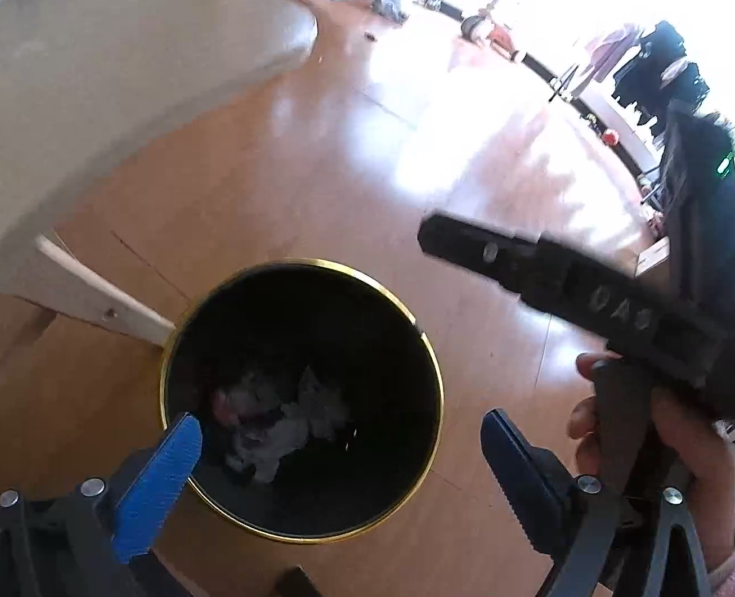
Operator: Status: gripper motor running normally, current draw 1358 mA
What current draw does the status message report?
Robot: 1358 mA
Operator: How far is the bin located at (235, 515) to the point at (406, 341), in m?
Robot: 0.228
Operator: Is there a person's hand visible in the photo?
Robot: Yes, a hand can be seen at the right side.
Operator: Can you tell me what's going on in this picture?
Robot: A gripper with two padded fingers is held over a round, dark container with crumpled pale material inside, while a hand holds a black device on the right above a shiny brown floor.
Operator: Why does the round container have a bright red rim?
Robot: Its rim is actually gold, not red.
Operator: What is the distance between the camera and the bin located at (235, 515), in m?
Robot: 0.201
Operator: Need depth of the point at (543, 75) from the camera. I need it in m.
Robot: 2.265
